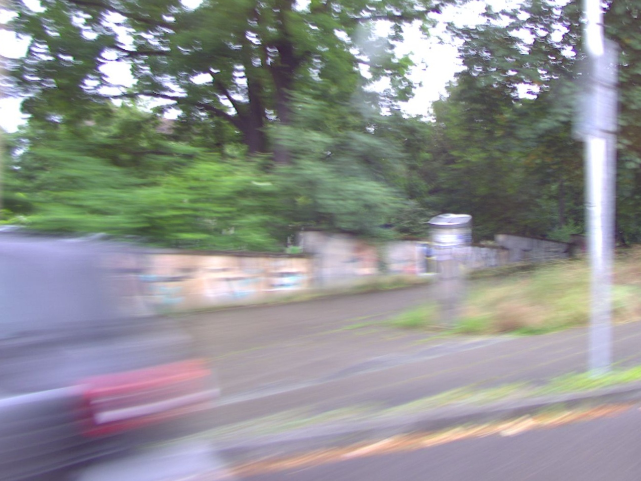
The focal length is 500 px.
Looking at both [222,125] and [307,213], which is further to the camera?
[222,125]

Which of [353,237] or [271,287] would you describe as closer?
[271,287]

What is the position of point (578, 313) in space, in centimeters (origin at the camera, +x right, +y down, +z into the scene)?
(404, 110, 759)

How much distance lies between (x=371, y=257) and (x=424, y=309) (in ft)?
17.4

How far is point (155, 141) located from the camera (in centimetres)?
2532

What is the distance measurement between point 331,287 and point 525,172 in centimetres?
2161

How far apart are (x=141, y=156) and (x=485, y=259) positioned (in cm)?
1696

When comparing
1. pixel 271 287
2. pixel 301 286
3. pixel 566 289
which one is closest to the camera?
pixel 566 289

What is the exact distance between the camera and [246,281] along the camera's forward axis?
34.0 ft

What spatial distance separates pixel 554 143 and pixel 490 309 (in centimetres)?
2209

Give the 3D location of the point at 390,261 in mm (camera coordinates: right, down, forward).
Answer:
(2029, 590, 14254)

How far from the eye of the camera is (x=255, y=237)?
1104cm

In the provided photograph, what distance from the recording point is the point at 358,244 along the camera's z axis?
43.4 ft

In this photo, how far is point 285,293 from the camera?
11181 millimetres

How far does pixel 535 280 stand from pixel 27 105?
2284 centimetres

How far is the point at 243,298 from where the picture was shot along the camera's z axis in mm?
10309

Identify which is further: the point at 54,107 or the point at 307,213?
the point at 54,107

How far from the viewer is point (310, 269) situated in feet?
38.8

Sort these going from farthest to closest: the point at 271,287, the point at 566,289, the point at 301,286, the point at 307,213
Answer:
the point at 307,213
the point at 301,286
the point at 271,287
the point at 566,289

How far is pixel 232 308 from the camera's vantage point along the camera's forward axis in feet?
32.3

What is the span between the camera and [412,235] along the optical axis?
50.1 ft

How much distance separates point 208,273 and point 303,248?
298 cm

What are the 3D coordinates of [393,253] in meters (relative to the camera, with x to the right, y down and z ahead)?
(2.14, 0.36, 14.51)
